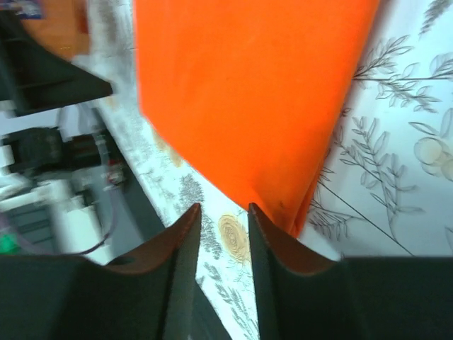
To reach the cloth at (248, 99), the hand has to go right.
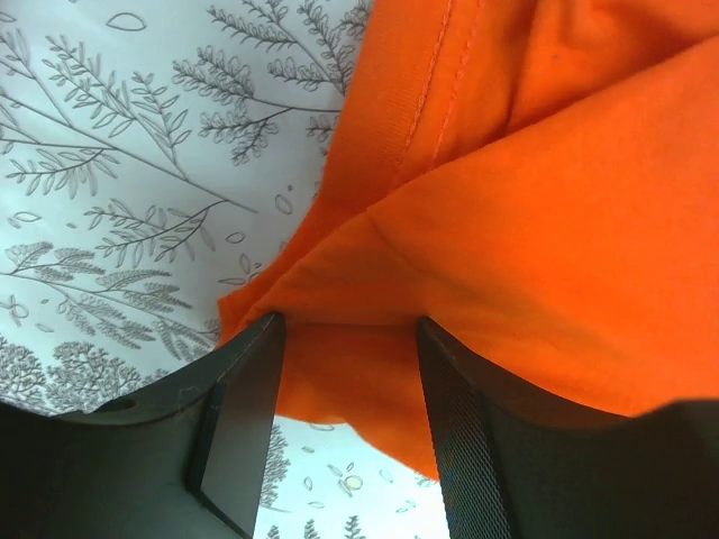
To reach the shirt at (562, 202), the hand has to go right.
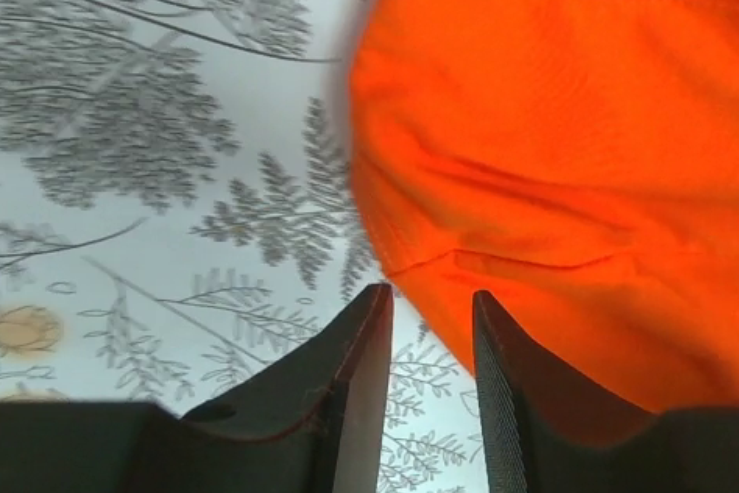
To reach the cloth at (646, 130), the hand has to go right.
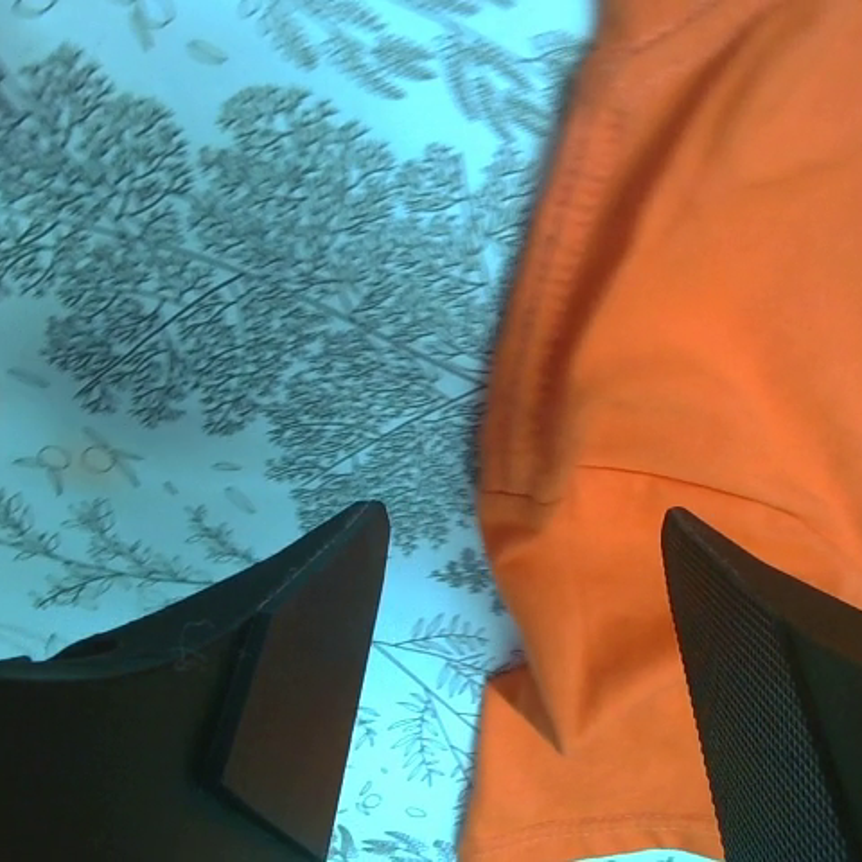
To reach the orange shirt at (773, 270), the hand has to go right.
